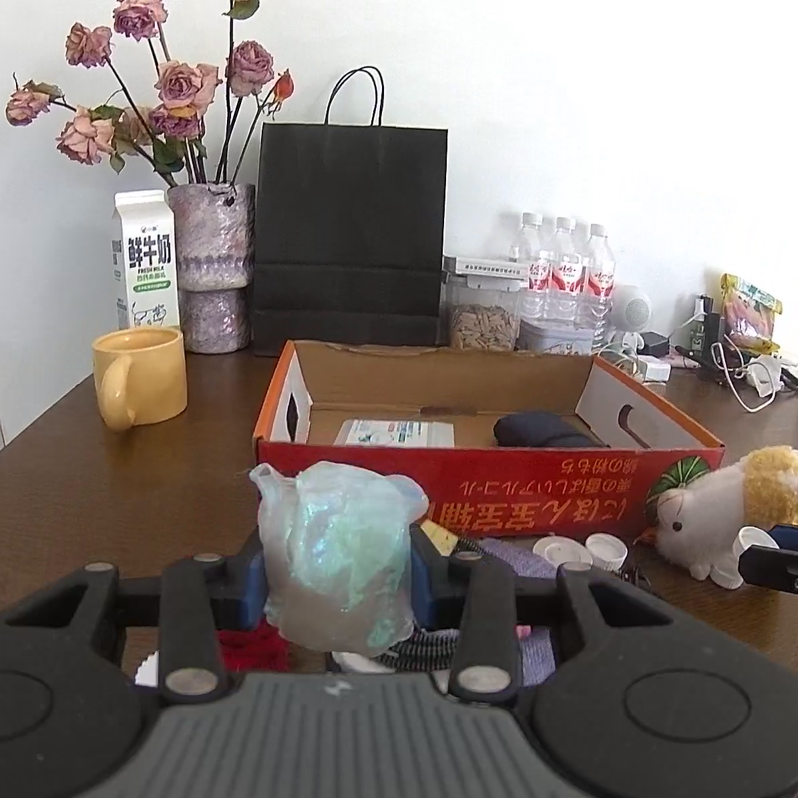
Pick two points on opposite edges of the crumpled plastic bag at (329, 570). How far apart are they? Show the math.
Real span ~ 5.3 cm
Endpoints: (320, 651), (341, 464)
Apparent span = sqrt((341 - 320)**2 + (651 - 464)**2) = 188 px
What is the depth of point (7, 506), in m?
0.313
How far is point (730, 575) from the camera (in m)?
0.240
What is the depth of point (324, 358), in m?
0.485
